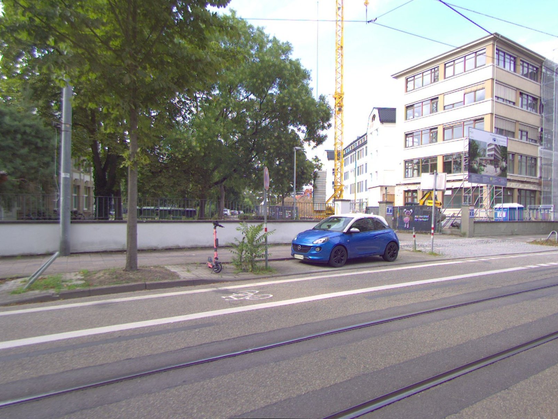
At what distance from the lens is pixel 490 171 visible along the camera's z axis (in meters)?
24.6

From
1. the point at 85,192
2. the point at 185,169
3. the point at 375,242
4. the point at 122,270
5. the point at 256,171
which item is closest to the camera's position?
the point at 122,270

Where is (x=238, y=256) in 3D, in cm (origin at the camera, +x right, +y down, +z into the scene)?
(-114, 125, 948)

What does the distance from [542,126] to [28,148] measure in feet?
191

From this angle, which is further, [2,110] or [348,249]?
[2,110]

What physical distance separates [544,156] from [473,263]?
46460 mm

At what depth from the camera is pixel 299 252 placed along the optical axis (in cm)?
996

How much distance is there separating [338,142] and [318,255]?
38.8 meters

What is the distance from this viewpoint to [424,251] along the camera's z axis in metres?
12.9

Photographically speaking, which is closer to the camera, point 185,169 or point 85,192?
point 185,169

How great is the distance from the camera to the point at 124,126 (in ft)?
24.6

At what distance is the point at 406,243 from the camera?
1547 centimetres

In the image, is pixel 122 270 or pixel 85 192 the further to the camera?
pixel 85 192

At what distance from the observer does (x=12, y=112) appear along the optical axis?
47.7 ft

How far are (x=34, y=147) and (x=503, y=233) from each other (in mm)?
27714

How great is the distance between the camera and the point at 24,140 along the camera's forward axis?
14.3 meters

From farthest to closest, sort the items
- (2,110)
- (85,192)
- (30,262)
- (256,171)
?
1. (85,192)
2. (256,171)
3. (2,110)
4. (30,262)

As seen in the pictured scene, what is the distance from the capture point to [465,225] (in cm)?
2186

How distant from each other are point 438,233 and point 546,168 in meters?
34.1

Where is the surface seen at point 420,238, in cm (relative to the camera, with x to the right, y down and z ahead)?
(760, 149, 1866)

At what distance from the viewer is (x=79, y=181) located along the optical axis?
32673 mm

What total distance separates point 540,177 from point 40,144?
5466 centimetres

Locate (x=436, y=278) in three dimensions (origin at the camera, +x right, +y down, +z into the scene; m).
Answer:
(3.53, 1.48, 7.81)
